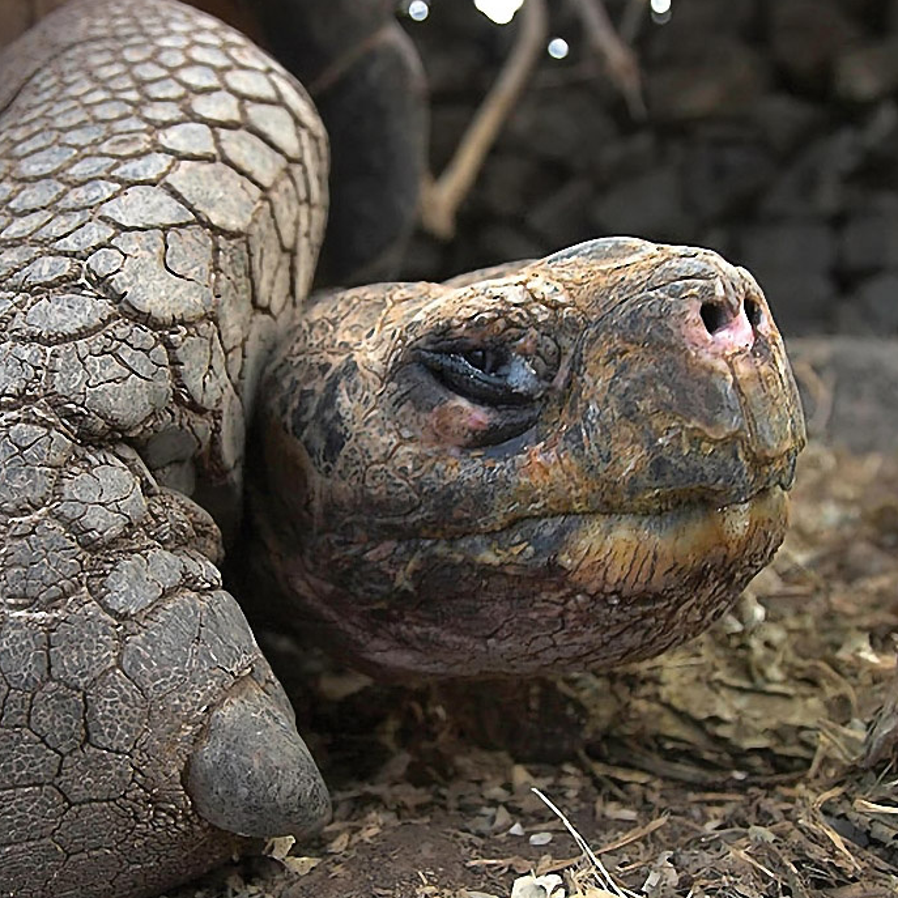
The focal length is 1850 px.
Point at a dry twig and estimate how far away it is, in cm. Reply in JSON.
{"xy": [486, 120], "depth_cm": 106.8}
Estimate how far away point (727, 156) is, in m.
1.27
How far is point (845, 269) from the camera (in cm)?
125.3
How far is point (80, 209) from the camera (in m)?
0.35
